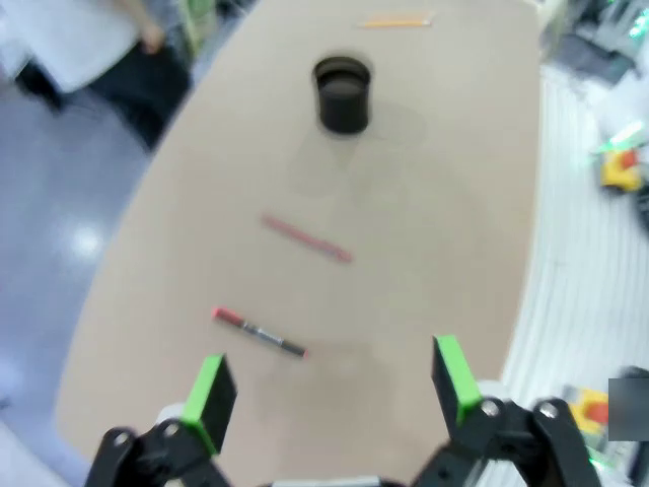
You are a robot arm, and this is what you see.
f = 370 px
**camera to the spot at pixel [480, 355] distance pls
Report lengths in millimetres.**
441

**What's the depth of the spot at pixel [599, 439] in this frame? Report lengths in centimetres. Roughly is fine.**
46

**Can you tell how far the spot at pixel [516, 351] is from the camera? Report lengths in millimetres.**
562

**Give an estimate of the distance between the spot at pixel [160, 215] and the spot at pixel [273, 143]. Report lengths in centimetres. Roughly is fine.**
21

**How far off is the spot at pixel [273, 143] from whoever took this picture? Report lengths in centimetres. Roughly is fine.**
55

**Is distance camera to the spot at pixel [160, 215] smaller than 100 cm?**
Yes.

